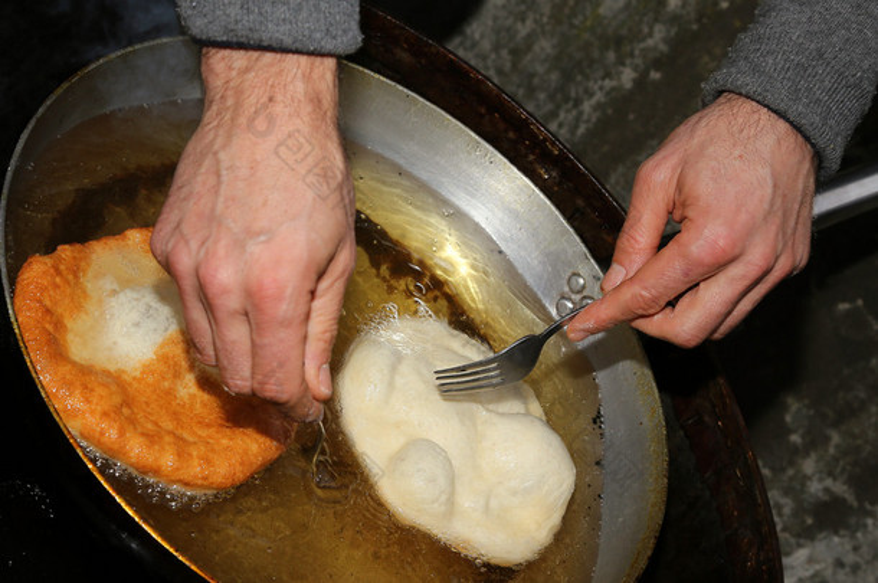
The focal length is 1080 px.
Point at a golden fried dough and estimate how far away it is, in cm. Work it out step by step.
Location: (138, 367)
Opposite edges: (35, 258), (242, 480)
Apparent span = √((242 - 35)² + (480 - 258)²) = 304 px
Physical span ≈ 14.5 cm
Distance from the camera = focal length × physical span / apparent span = 1080 × 14.5 / 304 = 51.5 cm
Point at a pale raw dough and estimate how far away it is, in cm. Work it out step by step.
Location: (452, 445)
Opposite edges: (354, 344), (547, 543)
Apparent span = √((547 - 354)² + (543 - 344)²) = 277 px
Physical span ≈ 14.2 cm
Distance from the camera = focal length × physical span / apparent span = 1080 × 14.2 / 277 = 55.4 cm
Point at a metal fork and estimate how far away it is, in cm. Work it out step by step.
Location: (500, 363)
Opposite edges: (439, 392), (589, 303)
Apparent span = √((589 - 439)² + (392 - 303)²) = 174 px
Physical span ≈ 8.9 cm
Distance from the camera = focal length × physical span / apparent span = 1080 × 8.9 / 174 = 55.2 cm
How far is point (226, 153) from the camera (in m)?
0.443
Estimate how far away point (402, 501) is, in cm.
53.6
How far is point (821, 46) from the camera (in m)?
0.519
